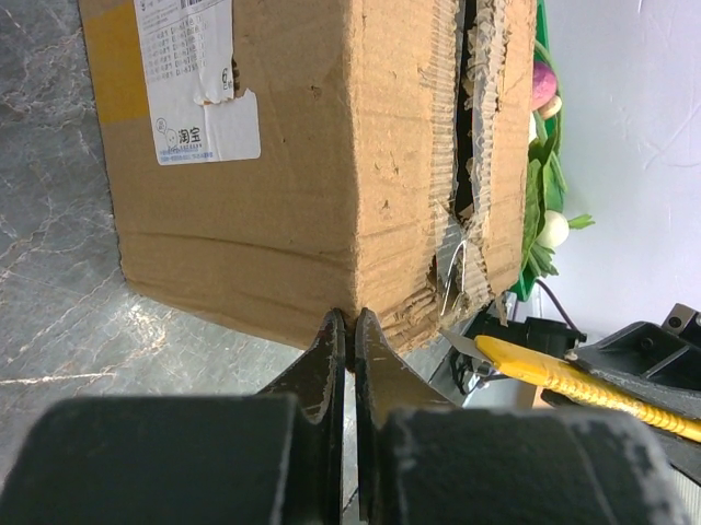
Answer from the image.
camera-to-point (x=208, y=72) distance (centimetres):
16
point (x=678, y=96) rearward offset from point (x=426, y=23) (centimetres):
48
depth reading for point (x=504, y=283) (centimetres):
23
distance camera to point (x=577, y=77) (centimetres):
68
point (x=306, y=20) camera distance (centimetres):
12
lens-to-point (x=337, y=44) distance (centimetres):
12
